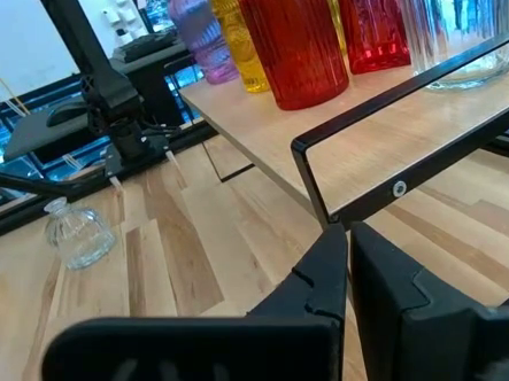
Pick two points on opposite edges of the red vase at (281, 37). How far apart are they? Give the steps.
Actual size ≈ 5.9 cm
Edge pixels: (254, 45), (333, 23)
Size in pixels = √((333 - 254)² + (45 - 23)²) = 82 px
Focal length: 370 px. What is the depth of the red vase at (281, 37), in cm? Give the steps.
Distance from the camera = focal length × actual size / size in pixels = 370 × 5.9 / 82 = 26.6 cm
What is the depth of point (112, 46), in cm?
263.7
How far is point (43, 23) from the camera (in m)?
2.423
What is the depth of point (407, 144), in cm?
18.2
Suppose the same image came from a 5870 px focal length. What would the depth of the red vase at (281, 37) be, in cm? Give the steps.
Distance from the camera = focal length × actual size / size in pixels = 5870 × 5.9 / 82 = 422.4 cm
